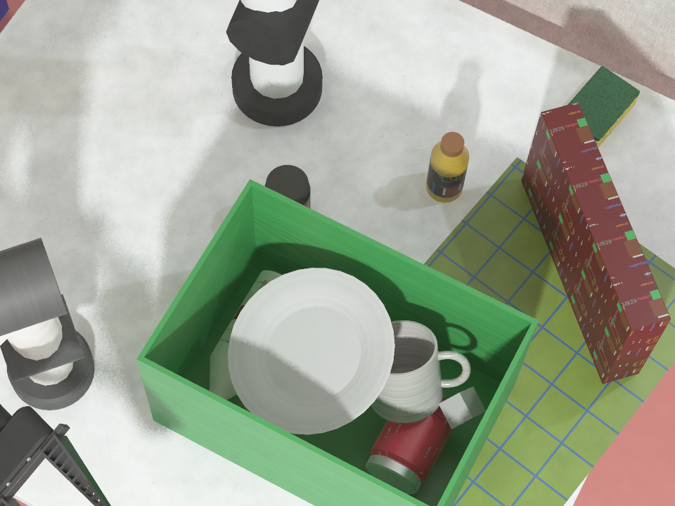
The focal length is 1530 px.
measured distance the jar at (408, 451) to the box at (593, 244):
0.3 m.
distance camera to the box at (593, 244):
1.8 m.
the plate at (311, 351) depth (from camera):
1.8 m.
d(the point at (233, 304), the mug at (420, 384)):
0.3 m.
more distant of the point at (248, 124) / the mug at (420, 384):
The point at (248, 124).
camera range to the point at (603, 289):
1.9 m.
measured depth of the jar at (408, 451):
1.8 m.
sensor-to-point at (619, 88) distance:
2.1 m.
